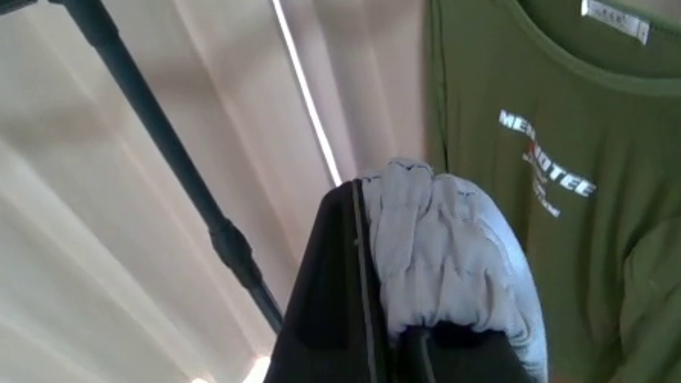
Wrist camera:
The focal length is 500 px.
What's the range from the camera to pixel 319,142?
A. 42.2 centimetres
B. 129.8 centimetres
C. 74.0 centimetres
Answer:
C. 74.0 centimetres
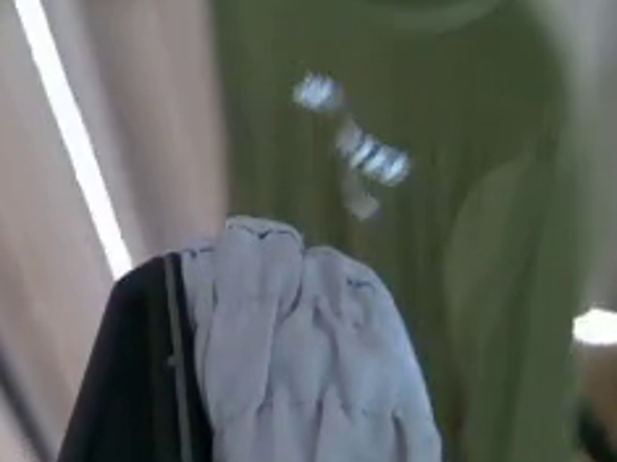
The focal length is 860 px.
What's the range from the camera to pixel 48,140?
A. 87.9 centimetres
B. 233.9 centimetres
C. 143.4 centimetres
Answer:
A. 87.9 centimetres
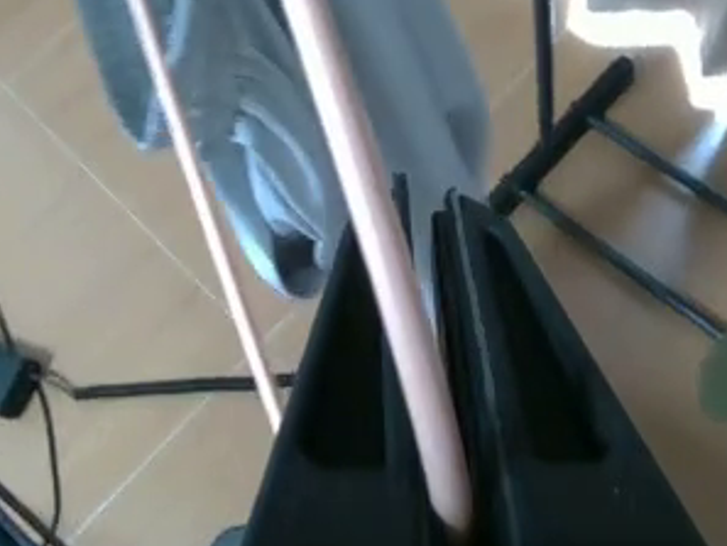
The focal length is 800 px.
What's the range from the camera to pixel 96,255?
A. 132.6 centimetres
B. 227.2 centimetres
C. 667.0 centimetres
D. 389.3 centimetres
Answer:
A. 132.6 centimetres
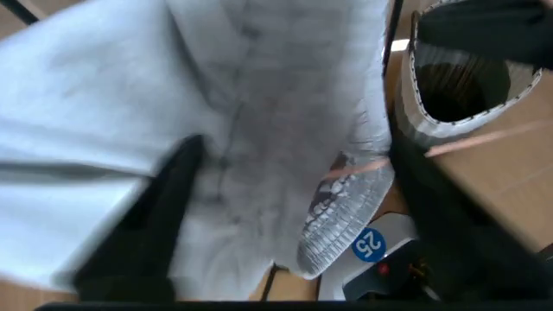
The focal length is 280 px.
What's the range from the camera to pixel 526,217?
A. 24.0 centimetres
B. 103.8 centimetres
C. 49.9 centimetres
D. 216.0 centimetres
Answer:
B. 103.8 centimetres
